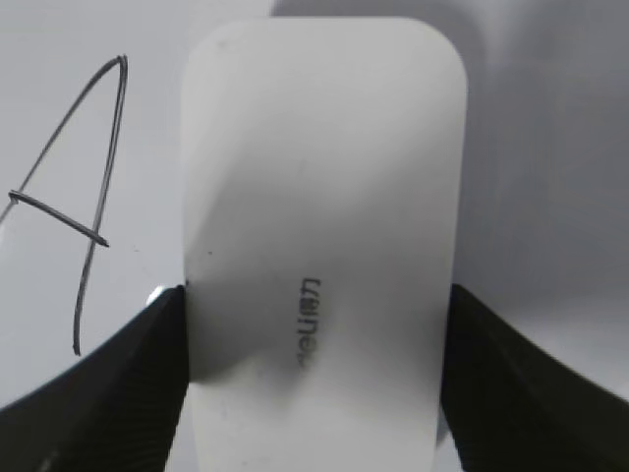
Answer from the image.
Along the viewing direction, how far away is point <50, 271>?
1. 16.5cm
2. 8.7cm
1
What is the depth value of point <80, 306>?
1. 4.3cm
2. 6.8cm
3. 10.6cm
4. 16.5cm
4
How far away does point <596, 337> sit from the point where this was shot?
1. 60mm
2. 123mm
2
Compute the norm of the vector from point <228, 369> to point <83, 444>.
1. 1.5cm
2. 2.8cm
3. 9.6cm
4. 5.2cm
4
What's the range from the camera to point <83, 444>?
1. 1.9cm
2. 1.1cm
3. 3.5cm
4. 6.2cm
4
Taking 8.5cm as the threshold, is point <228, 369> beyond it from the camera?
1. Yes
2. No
1
